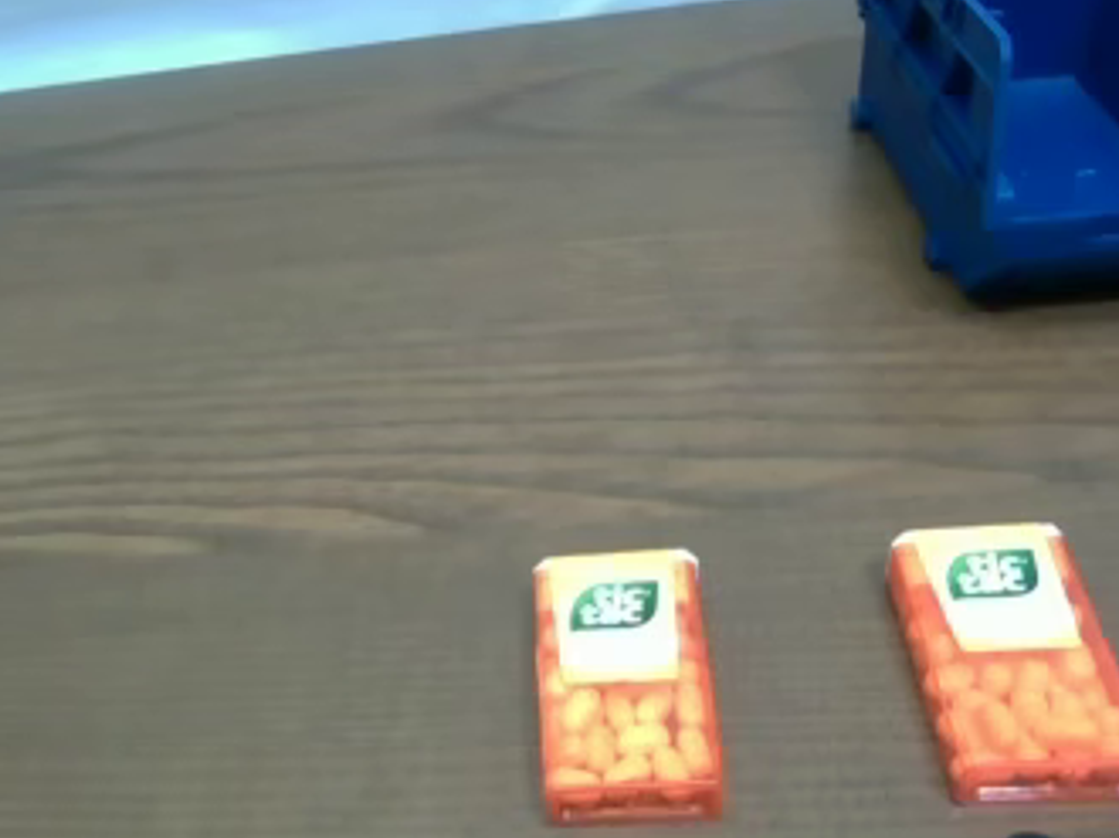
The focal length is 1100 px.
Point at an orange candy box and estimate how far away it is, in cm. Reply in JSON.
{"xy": [1035, 714], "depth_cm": 22.0}
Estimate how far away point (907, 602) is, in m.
0.248
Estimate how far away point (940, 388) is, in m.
0.308
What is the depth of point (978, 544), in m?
0.251
